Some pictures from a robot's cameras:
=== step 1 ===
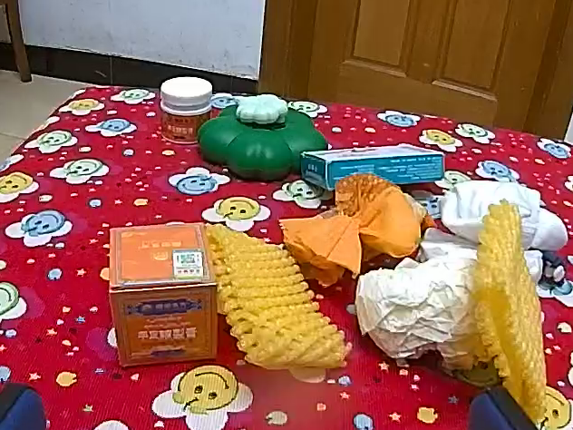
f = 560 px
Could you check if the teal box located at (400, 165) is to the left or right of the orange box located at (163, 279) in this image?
right
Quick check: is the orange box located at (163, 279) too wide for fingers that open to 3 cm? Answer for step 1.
Yes.
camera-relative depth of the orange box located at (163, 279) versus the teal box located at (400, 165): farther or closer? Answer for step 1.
closer
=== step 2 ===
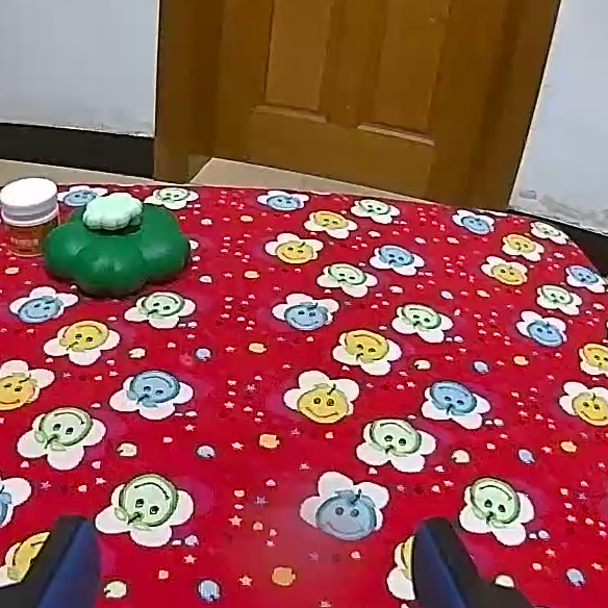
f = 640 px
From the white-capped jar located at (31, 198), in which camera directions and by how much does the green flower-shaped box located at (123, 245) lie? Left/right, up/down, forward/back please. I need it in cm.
right: 7; down: 4; back: 1
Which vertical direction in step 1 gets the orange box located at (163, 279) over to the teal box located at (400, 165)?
up
